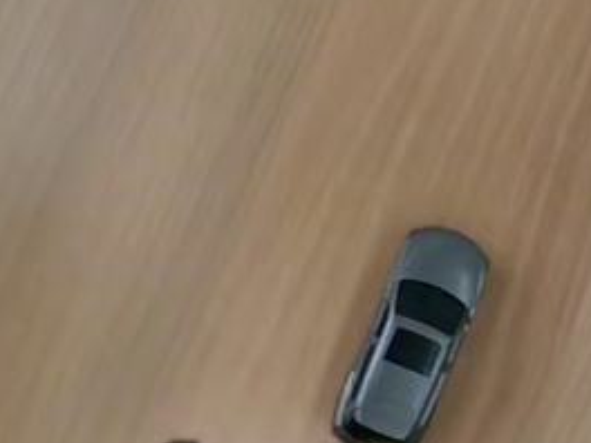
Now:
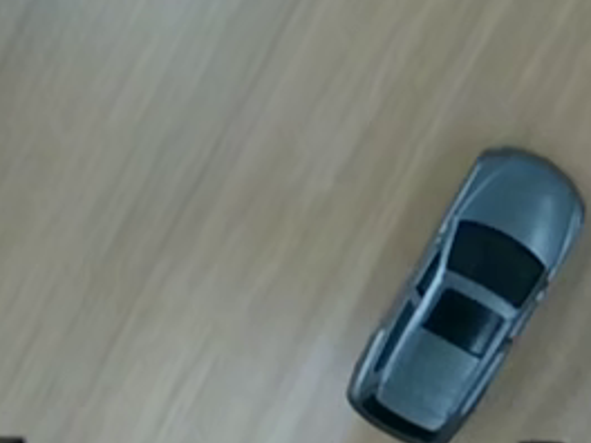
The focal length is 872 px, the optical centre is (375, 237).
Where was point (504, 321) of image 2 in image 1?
[442, 346]
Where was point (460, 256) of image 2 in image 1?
[403, 303]
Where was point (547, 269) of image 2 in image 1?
[468, 308]
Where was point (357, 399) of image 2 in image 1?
[340, 426]
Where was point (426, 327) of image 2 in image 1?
[386, 358]
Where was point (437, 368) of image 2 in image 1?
[398, 388]
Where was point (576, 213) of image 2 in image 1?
[483, 266]
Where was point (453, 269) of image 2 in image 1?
[400, 313]
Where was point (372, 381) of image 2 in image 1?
[351, 408]
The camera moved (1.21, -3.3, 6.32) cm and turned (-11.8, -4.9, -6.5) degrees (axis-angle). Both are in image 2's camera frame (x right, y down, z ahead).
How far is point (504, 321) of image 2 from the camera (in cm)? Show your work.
Same point in image 1: (442, 346)
Lens distortion: small
With the camera's turn undone = (442, 346) rotated by (11.8, 4.9, 6.5) degrees = (515, 177)
Disparity in y = 177 - 321 = -144 px
Pixels from centre = 177 - 237 = -60 px
Depth = (focal length * move down - pixels from centre * move ahead) / disparity = (872 * (-3.3) - (-60) * 6.32) / (-144) = (-2877.6 - (-379.2)) / (-144) = -2498.4 / (-144) = 17.4 cm
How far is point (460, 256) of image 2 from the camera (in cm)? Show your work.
Same point in image 1: (403, 303)
Lens distortion: small
With the camera's turn undone = (403, 303) rotated by (11.8, 4.9, 6.5) degrees = (481, 130)
Disparity in y = 130 - 256 = -126 px
Pixels from centre = 130 - 237 = -107 px
Depth = (focal length * move down - pixels from centre * move ahead) / disparity = (872 * (-3.3) - (-107) * 6.32) / (-126) = (-2877.6 - (-676.24)) / (-126) = -2201.36 / (-126) = 17.5 cm
